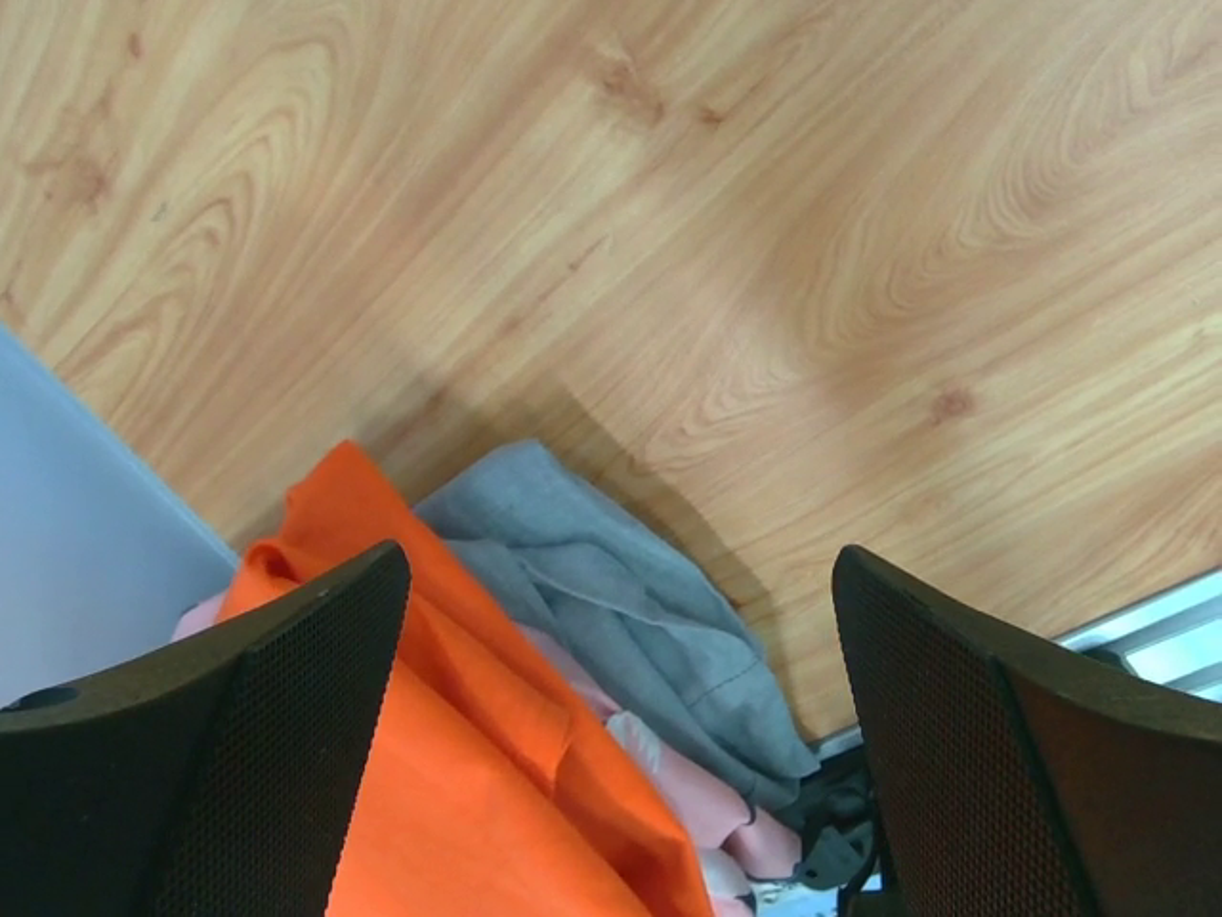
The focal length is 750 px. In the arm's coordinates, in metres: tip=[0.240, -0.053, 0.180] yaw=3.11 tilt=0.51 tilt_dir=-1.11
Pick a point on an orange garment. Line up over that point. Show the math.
Orange garment: pixel (503, 803)
Going straight down, the gripper lands at: (730, 349)
Error right in the image ≈ -0.048 m
Error up in the image ≈ -0.121 m
Image right, in the arm's axes = (cos(yaw), sin(yaw)) = (cos(3.11), sin(3.11)) = (-1.000, 0.032)
Image up, in the arm's axes = (-sin(yaw), cos(yaw)) = (-0.032, -1.000)
Move = error right * image right + error up * image up = -0.048 * (-1.000, 0.032) + (-0.121) * (-0.032, -1.000) = (0.052, 0.119) m
Goal = tip + move = (0.240, -0.053) + (0.052, 0.119) = (0.292, 0.066) m
Distance to move = sqrt(0.052^2 + 0.119^2) = 0.130 m
Lined up before moving (within 0.02 m)? 0.130 >= 0.02, so no
